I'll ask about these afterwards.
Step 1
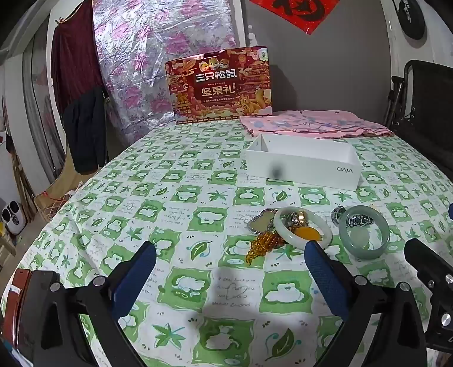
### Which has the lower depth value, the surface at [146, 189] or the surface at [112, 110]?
The surface at [146, 189] sits closer.

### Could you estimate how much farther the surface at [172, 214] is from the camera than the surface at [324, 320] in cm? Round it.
14 centimetres more distance.

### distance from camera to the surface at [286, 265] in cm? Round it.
16 centimetres or so.

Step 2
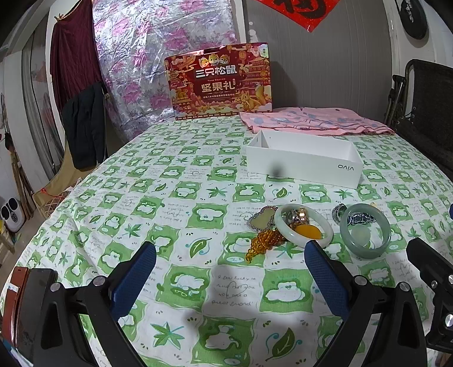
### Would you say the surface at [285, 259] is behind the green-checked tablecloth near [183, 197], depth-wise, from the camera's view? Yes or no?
No.

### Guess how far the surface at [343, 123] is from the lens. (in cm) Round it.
49 centimetres from the camera.

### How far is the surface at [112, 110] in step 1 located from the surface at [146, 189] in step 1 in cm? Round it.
That's roughly 87 centimetres.

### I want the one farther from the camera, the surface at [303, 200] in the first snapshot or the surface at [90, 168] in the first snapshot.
The farther one is the surface at [90, 168] in the first snapshot.

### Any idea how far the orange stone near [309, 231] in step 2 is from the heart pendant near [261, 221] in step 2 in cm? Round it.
Best guess: 5 centimetres.

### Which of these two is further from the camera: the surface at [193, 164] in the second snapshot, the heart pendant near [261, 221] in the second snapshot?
That's the surface at [193, 164] in the second snapshot.

